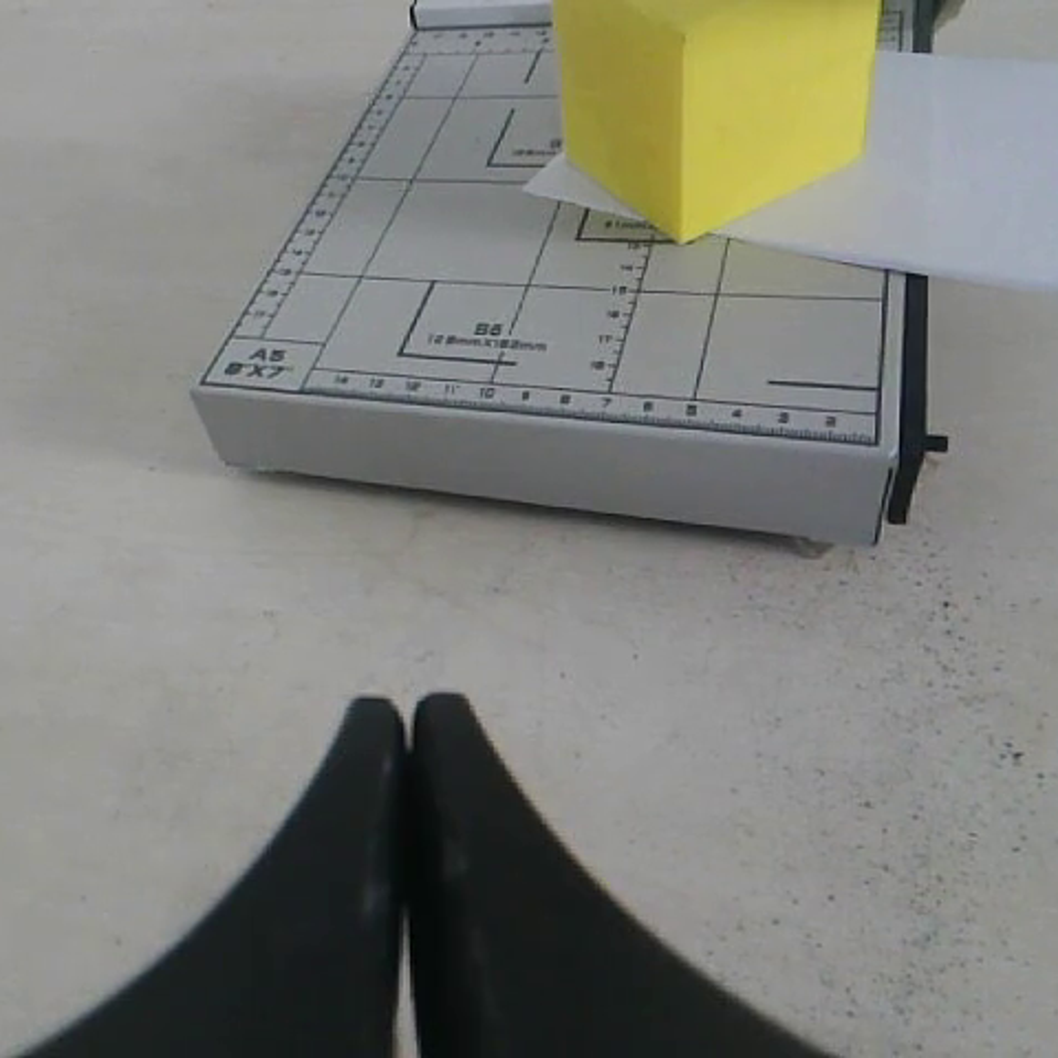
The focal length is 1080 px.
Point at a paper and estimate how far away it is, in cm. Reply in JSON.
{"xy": [968, 188], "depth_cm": 29.4}
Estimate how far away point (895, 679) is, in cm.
24.0
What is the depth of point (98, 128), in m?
0.503
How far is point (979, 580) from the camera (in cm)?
25.3
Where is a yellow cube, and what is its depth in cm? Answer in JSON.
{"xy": [708, 109], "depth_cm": 27.2}
